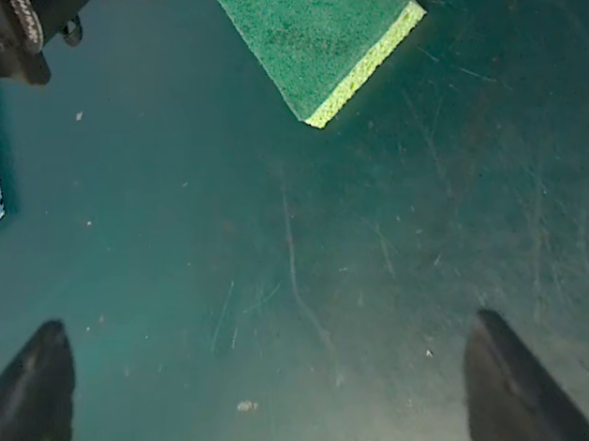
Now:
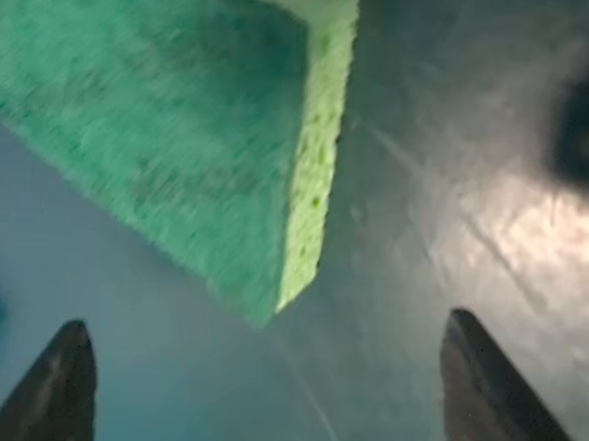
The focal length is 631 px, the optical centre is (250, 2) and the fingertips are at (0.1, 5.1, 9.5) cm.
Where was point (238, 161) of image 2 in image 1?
[343, 39]
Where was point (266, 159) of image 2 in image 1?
[358, 42]
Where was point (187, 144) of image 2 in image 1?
[320, 23]
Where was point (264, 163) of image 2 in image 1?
[356, 43]
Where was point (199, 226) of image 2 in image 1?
[298, 62]
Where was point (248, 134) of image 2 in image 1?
[356, 29]
